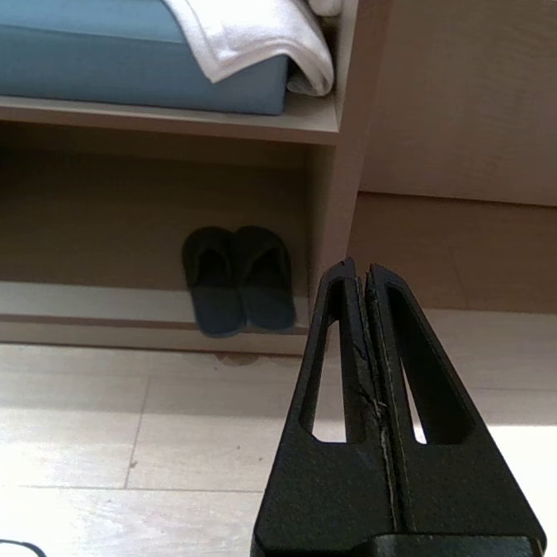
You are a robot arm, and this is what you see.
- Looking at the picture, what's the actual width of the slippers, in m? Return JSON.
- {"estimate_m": 0.179}
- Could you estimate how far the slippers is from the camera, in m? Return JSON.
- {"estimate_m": 0.912}
